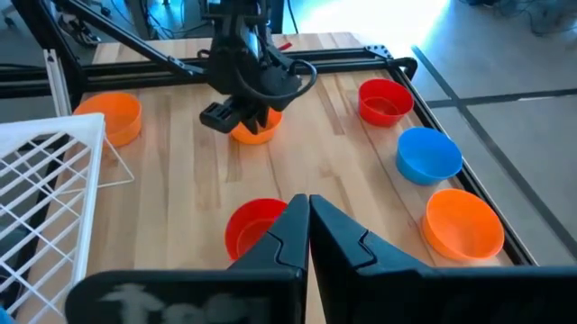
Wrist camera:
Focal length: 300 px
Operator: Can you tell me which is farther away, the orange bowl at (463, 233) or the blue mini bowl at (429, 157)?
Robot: blue mini bowl
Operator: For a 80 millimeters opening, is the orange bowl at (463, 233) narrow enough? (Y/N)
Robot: N
